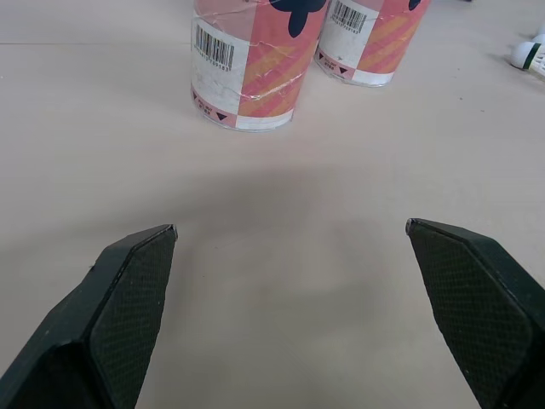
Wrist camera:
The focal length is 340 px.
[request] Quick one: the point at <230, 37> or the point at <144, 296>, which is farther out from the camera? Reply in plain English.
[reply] In terms of distance to the camera, between the point at <144, 296> and the point at <230, 37> the larger belongs to the point at <230, 37>.
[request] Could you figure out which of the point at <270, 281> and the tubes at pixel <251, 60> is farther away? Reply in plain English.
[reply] Of the point at <270, 281> and the tubes at pixel <251, 60>, the one farther from the camera is the tubes at pixel <251, 60>.
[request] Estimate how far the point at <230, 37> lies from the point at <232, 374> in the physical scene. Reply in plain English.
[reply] The Euclidean distance from the point at <232, 374> to the point at <230, 37> measures 13.8 cm.
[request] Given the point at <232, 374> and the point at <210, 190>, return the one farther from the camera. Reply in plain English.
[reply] Of the two, the point at <232, 374> and the point at <210, 190>, the farther is the point at <210, 190>.
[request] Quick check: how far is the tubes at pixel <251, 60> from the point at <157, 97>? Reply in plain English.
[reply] The distance from the tubes at pixel <251, 60> to the point at <157, 97> is 6.2 cm.
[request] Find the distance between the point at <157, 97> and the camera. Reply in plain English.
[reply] Relative to the camera, the point at <157, 97> sits at a depth of 18.7 cm.
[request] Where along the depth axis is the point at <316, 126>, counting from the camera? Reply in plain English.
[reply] The distance from the camera to the point at <316, 126> is 20.5 cm.
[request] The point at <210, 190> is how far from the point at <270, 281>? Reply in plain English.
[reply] From the point at <270, 281> to the point at <210, 190> it is 5.0 cm.
